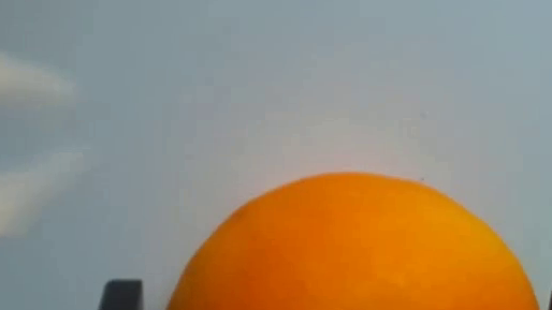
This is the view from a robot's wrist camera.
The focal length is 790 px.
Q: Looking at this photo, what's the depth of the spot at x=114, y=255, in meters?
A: The spot at x=114, y=255 sits about 0.180 m away.
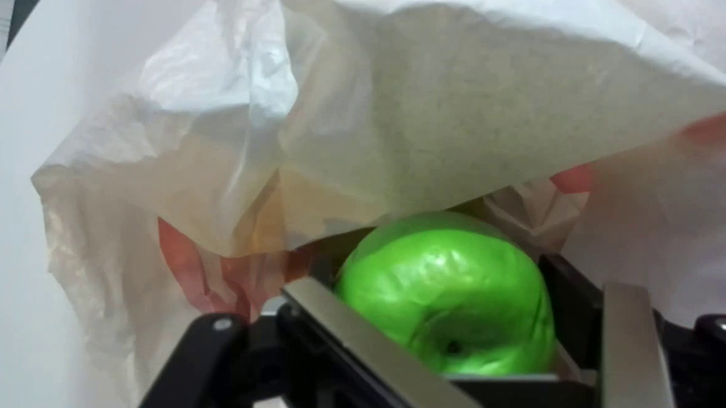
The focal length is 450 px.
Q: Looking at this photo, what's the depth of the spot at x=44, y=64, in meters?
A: The spot at x=44, y=64 sits about 0.341 m away.
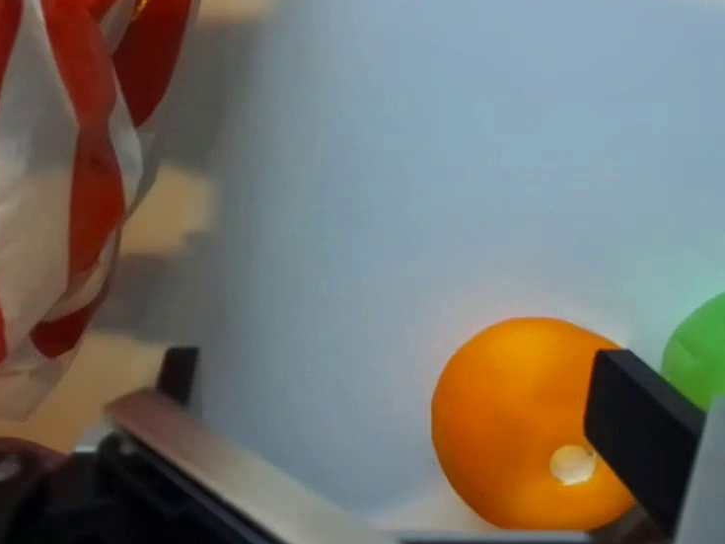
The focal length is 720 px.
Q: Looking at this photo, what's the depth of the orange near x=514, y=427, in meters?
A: The orange near x=514, y=427 sits about 0.251 m away.
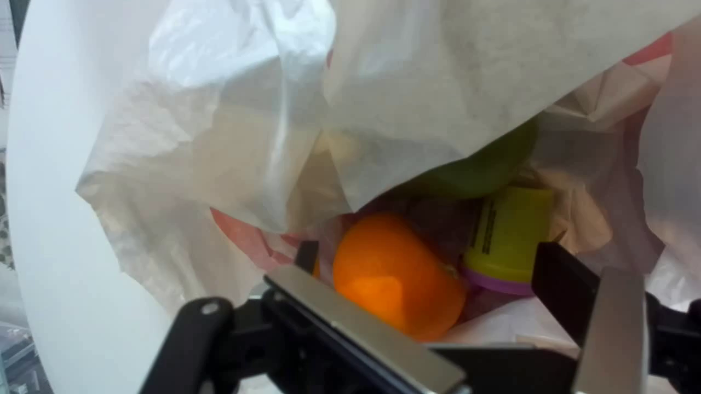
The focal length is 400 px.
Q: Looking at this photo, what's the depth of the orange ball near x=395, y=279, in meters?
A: The orange ball near x=395, y=279 sits about 0.198 m away.
